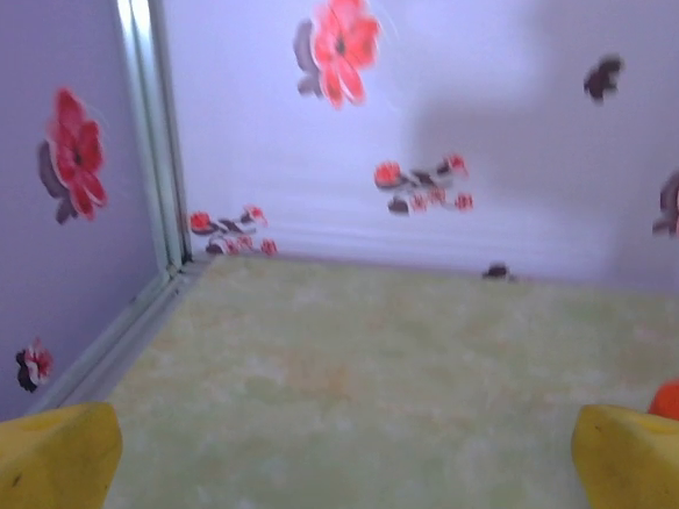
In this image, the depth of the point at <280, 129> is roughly 51.9 cm.
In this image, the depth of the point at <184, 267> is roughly 56.3 cm.
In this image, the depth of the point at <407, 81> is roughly 47.9 cm.
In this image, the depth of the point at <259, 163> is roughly 54.0 cm.
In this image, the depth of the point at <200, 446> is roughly 30.9 cm.
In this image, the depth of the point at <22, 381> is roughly 37.8 cm.
